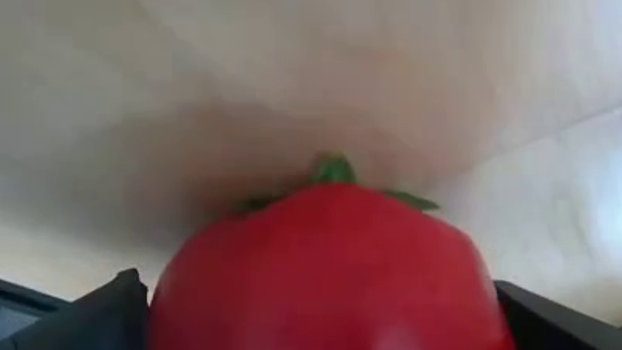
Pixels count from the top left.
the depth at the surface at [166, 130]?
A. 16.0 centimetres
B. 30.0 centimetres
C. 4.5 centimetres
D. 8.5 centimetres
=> D
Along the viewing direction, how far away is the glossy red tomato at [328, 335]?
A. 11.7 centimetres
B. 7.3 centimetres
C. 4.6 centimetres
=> B
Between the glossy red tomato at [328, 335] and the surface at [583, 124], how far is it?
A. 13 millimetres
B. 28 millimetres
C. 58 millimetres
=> C
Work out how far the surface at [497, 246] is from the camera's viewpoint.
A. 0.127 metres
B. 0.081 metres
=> A
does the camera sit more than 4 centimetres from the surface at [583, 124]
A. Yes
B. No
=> A
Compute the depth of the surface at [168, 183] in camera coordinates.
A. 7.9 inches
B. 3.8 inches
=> B
